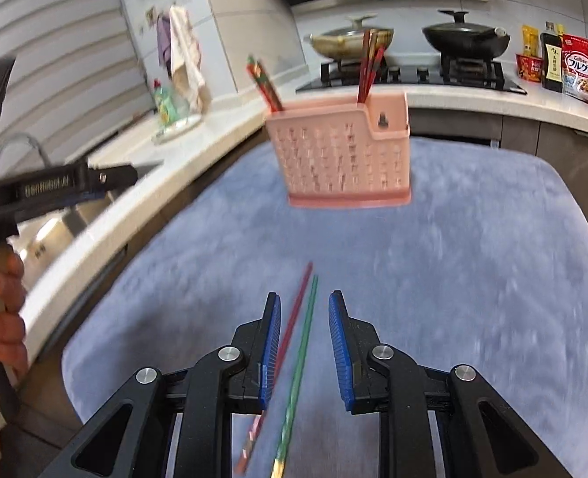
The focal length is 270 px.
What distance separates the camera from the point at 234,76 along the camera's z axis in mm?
796

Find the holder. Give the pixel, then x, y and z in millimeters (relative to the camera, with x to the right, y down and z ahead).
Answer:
[340,154], at (59, -108, 335)

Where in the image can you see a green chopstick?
[298, 377]

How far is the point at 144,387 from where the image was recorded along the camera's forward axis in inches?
2.37

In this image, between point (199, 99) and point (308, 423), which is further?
point (199, 99)

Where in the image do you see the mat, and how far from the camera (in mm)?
(479, 269), 251 mm

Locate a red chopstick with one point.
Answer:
(278, 363)

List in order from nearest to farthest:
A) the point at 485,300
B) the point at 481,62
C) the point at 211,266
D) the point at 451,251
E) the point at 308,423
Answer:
the point at 308,423, the point at 485,300, the point at 451,251, the point at 211,266, the point at 481,62

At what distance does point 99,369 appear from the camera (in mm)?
263

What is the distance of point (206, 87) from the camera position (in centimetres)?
85.2

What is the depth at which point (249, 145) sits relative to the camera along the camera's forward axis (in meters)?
0.722

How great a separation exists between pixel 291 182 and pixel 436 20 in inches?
43.58

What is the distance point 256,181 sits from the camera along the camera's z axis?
0.515m

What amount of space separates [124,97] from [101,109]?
0.404 ft

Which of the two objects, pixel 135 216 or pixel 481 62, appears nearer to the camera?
pixel 135 216

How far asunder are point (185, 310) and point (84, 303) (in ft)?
0.810

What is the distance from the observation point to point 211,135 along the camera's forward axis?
26.45 inches

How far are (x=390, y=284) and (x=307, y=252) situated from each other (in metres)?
0.112

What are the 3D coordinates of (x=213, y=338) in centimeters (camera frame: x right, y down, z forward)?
(-8.7, 10.8, 27.4)

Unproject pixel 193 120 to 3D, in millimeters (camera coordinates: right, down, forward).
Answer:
(-366, -425, 875)

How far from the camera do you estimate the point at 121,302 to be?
0.348 metres
